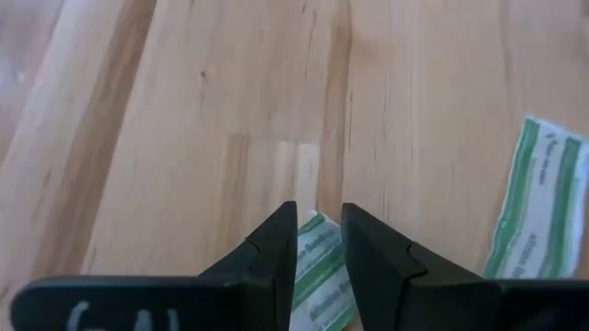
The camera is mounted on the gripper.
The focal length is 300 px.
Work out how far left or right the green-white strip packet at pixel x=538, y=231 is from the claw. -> Looks like 10.3 cm right.
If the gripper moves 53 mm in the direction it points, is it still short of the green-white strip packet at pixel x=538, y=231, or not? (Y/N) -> N
